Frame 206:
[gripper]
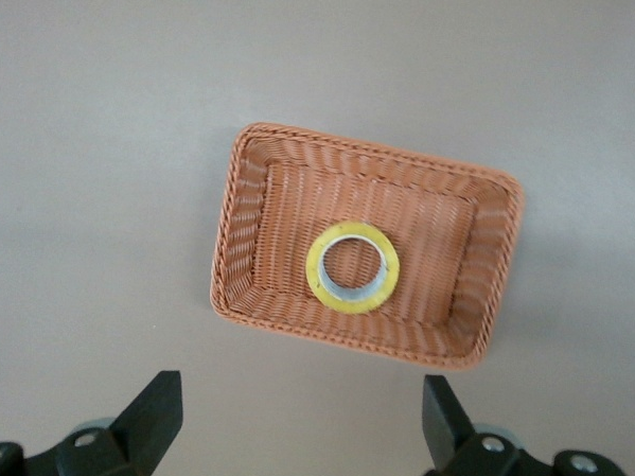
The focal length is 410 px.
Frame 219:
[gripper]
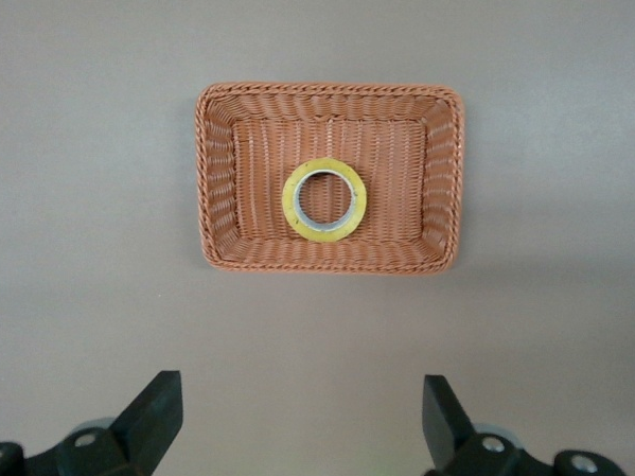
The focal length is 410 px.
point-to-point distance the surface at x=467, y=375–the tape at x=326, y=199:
356 mm.
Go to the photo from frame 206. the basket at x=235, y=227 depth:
512 mm.
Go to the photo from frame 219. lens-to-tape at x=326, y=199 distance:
599 mm.
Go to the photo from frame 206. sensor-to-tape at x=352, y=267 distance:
548 mm.
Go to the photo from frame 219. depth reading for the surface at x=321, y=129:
582 mm.
